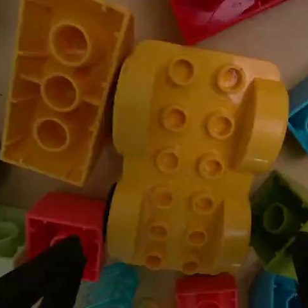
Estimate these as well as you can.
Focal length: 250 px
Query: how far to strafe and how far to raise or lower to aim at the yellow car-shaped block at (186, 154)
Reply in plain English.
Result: Move 0.1 cm left and 3.4 cm up.
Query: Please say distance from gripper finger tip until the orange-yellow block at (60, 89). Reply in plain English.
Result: The fingertips are 7.4 cm from the orange-yellow block at (60, 89).
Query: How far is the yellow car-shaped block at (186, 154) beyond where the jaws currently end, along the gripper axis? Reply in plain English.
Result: Around 1.1 cm forward.
